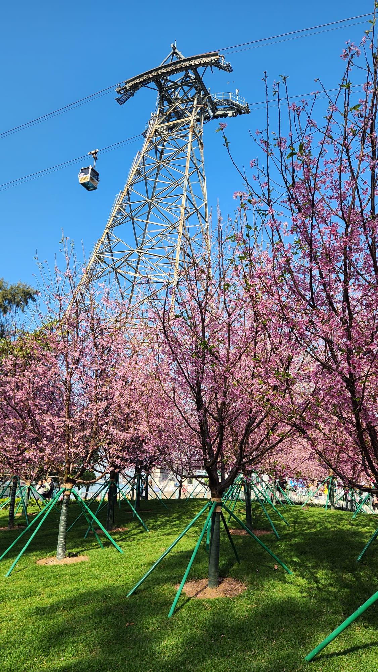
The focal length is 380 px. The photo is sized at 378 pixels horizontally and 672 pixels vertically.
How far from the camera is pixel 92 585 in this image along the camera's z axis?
8.40m

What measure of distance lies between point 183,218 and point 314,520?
620 inches

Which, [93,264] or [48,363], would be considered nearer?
[48,363]

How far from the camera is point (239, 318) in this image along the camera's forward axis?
26.8 feet

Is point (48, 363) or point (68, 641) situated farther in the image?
point (48, 363)

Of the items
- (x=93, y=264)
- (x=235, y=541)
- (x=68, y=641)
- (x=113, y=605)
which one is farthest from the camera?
(x=93, y=264)

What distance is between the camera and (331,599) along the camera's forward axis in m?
7.22

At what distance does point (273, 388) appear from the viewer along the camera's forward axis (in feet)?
20.6

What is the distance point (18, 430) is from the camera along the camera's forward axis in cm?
1381

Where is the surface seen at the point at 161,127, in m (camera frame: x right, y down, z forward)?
(-1.91, -14.71, 26.88)

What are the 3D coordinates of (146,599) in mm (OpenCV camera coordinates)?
(-821, 5124, 7414)

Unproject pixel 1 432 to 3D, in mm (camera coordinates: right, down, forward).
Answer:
(-7000, 3622, 14234)

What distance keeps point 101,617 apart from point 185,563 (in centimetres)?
337

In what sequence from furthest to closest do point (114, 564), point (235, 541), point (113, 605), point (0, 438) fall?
1. point (0, 438)
2. point (235, 541)
3. point (114, 564)
4. point (113, 605)

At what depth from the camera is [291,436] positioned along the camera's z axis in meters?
7.77

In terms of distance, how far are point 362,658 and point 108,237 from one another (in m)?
22.0

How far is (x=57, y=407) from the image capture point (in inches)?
522

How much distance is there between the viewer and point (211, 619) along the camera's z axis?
6.47 meters

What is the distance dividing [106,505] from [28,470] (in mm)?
5540

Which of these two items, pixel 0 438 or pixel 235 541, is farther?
pixel 0 438

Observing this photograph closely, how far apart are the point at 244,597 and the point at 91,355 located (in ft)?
25.5

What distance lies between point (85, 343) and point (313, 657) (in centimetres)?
938

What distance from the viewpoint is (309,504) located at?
906 inches
